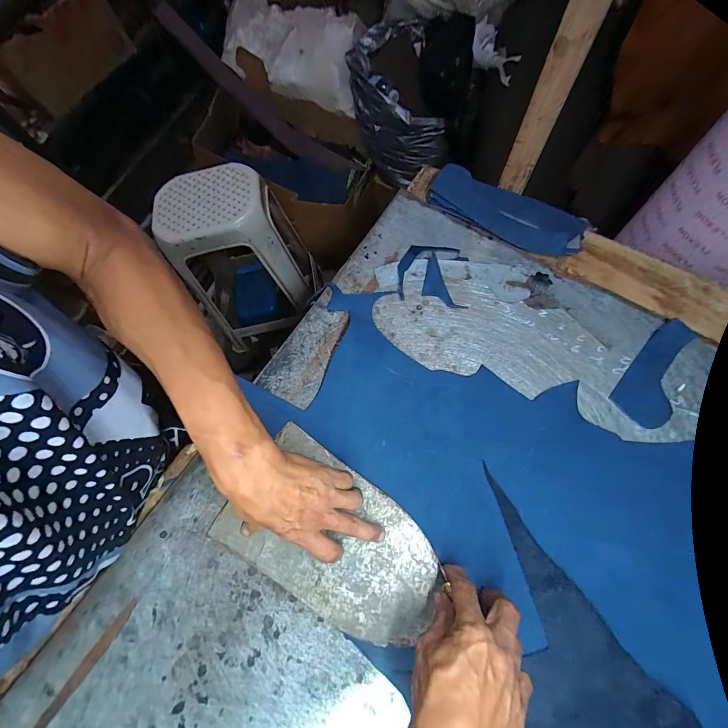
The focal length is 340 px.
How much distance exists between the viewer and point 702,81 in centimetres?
76.5

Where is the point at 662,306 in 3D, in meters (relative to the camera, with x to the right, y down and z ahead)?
(0.396, -0.076, 0.449)

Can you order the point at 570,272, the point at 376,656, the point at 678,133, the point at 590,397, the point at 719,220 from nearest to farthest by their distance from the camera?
the point at 376,656 < the point at 590,397 < the point at 570,272 < the point at 719,220 < the point at 678,133

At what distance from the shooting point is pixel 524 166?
0.485m

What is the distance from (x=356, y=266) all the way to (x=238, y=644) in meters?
0.468

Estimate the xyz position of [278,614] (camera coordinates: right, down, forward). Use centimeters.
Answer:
(-9.0, 26.4, 35.7)

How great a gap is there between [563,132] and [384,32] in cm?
70.2

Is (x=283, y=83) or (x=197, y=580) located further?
(x=283, y=83)

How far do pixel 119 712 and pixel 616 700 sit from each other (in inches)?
18.58

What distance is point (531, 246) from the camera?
0.485 m

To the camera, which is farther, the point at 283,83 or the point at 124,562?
the point at 283,83

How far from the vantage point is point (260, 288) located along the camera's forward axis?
1.375 m

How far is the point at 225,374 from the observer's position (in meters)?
0.294

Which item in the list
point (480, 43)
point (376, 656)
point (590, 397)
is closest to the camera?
point (376, 656)

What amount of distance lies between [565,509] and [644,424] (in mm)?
145

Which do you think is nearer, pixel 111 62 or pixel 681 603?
pixel 681 603

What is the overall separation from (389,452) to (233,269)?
4.028ft

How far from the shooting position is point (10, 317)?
0.215m

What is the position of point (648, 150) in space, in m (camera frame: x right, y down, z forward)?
(0.798, -0.600, 0.952)

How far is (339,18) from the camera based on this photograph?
117.6 cm

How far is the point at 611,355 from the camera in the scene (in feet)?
1.422

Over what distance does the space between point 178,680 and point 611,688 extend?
1.374 feet

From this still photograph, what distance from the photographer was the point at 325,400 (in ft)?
1.413
